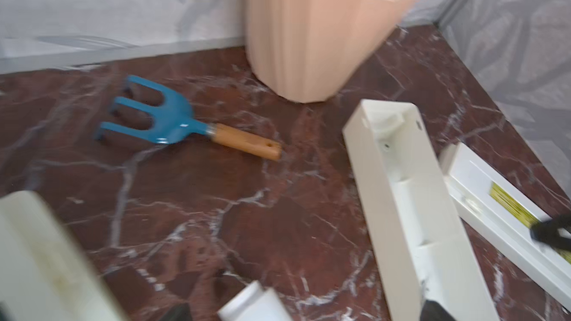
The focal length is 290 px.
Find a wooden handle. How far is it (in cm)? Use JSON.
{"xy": [244, 141], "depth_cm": 33.9}
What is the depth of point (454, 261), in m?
0.340
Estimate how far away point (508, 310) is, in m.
0.380
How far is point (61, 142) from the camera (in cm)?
29.3
